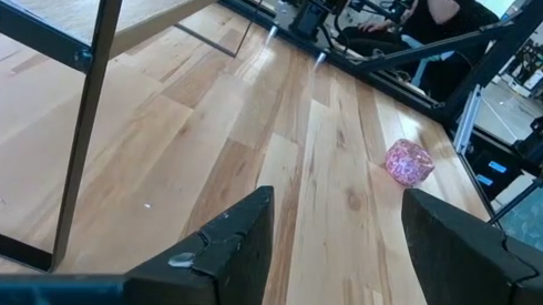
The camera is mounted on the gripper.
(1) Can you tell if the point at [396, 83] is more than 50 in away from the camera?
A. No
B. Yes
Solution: A. No
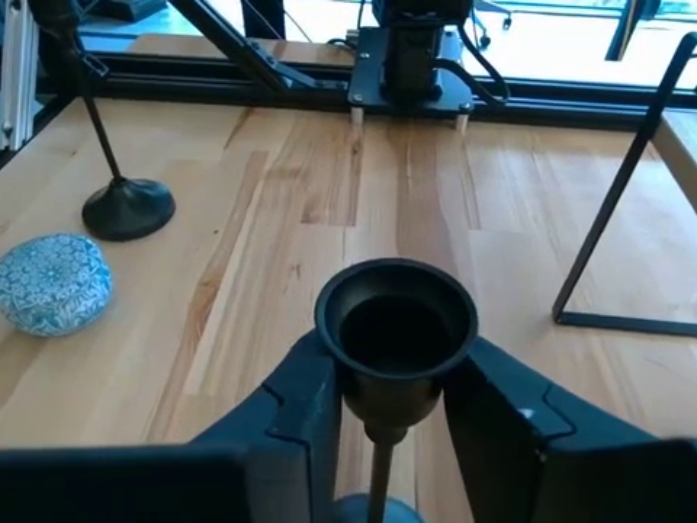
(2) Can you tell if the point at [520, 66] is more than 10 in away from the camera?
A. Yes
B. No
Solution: A. Yes
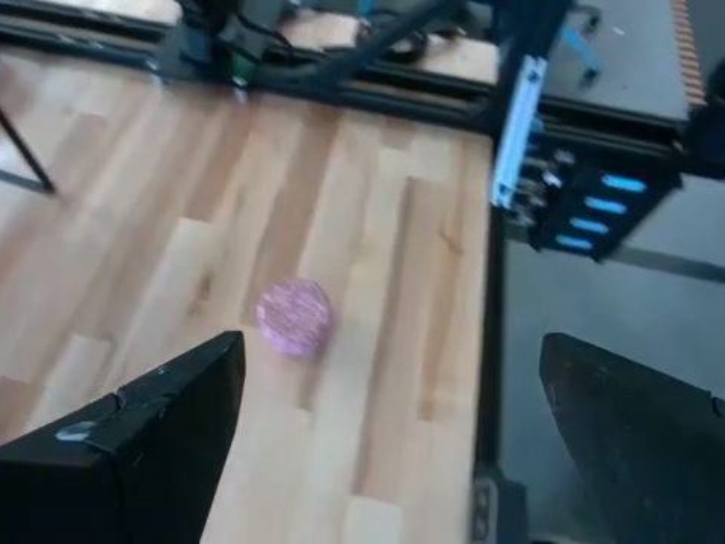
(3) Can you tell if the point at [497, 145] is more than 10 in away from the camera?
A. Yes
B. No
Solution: A. Yes
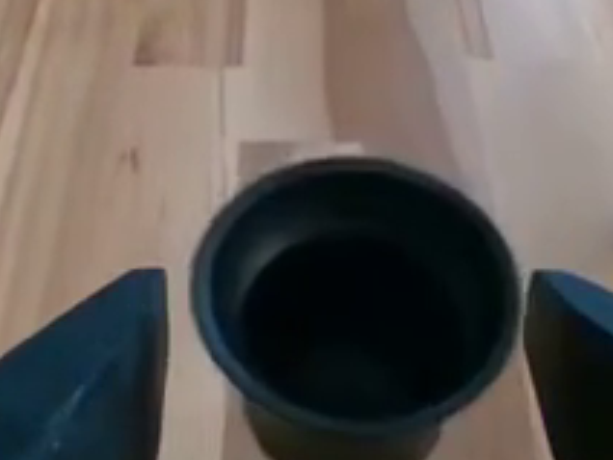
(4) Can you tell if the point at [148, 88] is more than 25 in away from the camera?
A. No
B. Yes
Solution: A. No
